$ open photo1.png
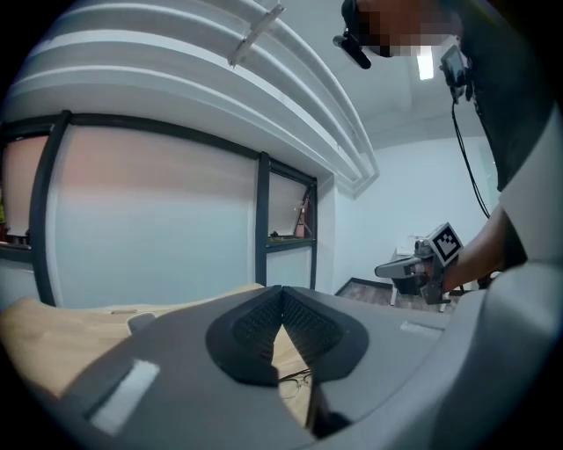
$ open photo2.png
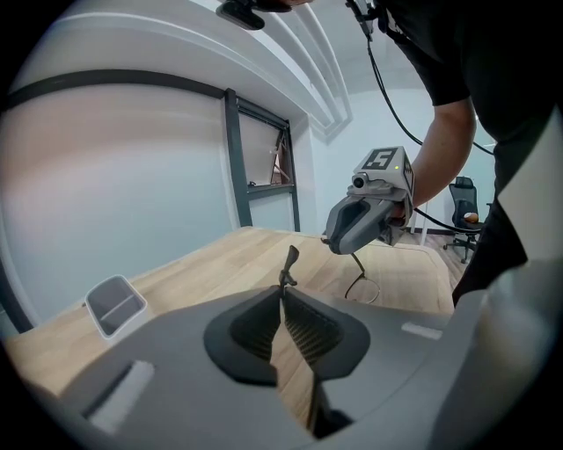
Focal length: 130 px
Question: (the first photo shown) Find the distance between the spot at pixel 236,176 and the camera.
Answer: 41.9 inches

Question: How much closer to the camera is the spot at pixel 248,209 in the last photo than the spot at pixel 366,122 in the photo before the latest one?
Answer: 39.9 inches

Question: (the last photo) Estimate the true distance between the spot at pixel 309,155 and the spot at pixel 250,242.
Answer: 57.7 inches

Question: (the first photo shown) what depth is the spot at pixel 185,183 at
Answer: 30.8 inches

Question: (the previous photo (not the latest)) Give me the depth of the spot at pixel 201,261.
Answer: 34.2 inches

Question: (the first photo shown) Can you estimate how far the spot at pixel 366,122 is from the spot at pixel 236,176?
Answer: 117.0 inches

